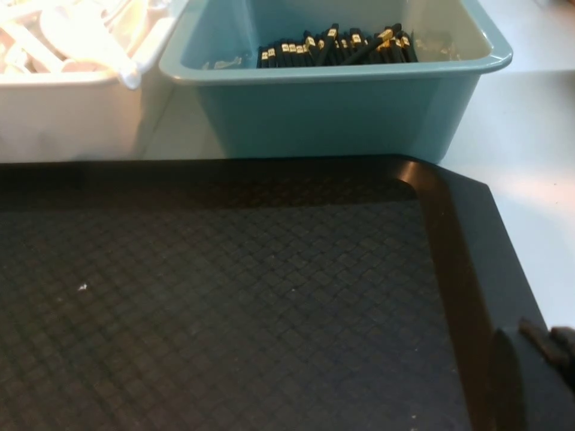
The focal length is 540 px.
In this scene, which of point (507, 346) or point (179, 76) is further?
point (179, 76)

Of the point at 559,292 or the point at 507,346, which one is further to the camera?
the point at 559,292

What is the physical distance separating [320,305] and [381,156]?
0.141 m

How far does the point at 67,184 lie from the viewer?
0.404 metres

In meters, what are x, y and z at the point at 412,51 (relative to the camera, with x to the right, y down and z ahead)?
(0.120, -0.157, 0.516)

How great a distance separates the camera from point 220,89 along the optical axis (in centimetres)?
35.3

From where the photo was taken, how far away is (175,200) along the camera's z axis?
0.382 m

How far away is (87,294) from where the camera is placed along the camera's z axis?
31.8cm

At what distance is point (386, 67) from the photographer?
1.121 ft

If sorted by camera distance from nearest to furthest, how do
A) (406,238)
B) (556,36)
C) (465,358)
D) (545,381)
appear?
(545,381), (465,358), (406,238), (556,36)

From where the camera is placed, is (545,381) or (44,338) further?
(44,338)

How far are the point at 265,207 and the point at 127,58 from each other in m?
0.129

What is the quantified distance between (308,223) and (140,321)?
119 mm

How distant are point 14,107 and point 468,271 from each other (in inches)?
11.89

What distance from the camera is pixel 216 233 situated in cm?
35.2

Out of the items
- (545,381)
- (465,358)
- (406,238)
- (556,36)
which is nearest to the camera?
(545,381)

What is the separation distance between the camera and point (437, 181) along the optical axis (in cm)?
35.7

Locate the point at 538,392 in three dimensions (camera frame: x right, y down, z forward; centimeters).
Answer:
(4.2, 3.0, 8.9)

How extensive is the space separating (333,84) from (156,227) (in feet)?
0.485

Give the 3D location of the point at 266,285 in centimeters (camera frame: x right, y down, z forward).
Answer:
(-1.2, 4.0, 31.3)

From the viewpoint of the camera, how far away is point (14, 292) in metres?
0.322

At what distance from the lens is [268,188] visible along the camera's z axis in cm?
38.6

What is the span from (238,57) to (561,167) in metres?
0.297
